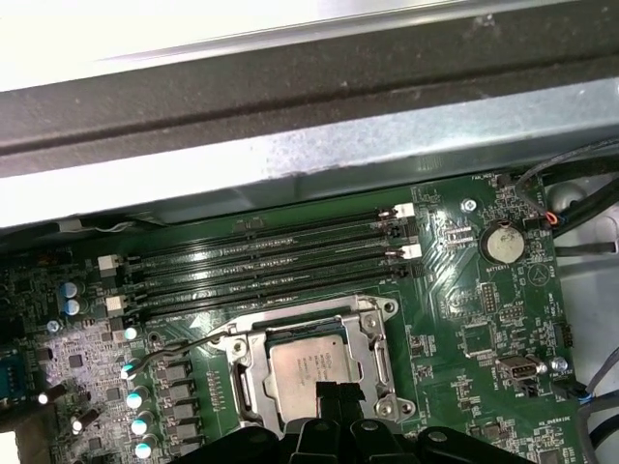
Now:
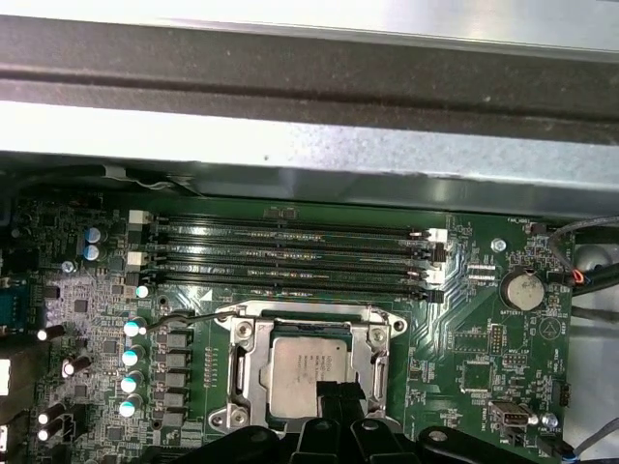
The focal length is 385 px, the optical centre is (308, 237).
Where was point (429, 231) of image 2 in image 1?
[395, 208]
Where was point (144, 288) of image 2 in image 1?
[132, 329]
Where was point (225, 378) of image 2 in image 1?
[232, 398]
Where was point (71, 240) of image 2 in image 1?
[50, 299]
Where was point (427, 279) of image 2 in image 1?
[404, 256]
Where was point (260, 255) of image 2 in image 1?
[238, 270]
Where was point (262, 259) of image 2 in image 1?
[240, 274]
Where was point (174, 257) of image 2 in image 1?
[154, 292]
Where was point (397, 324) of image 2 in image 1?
[387, 306]
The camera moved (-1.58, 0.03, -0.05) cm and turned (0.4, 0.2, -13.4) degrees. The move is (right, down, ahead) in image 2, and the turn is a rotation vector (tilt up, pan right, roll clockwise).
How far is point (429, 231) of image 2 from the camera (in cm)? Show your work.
In image 1: (395, 208)
Lens distortion: small
Without the rotation = (395, 208) rotated by (-0.4, -0.2, 13.4) degrees = (398, 231)
Shift in x = 398 - 429 = -31 px
Pixels from centre = 398 - 308 = 90 px
Depth = (focal length · move right - pixels from centre · move ahead) / shift = (385 · (-1.58) - 90 · (-0.05)) / (-31) = (-608.3 - (-4.5)) / (-31) = -603.8 / (-31) = 19.5 cm
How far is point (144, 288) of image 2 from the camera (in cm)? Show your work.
In image 1: (132, 329)
Lens distortion: small
Without the rotation = (132, 329) rotated by (-0.4, -0.2, 13.4) degrees = (113, 288)
Shift in x = 113 - 144 = -31 px
Pixels from centre = 113 - 308 = -195 px
Depth = (focal length · move right - pixels from centre · move ahead) / shift = (385 · (-1.58) - (-195) · (-0.05)) / (-31) = (-608.3 - 9.75) / (-31) = -618.05 / (-31) = 19.9 cm
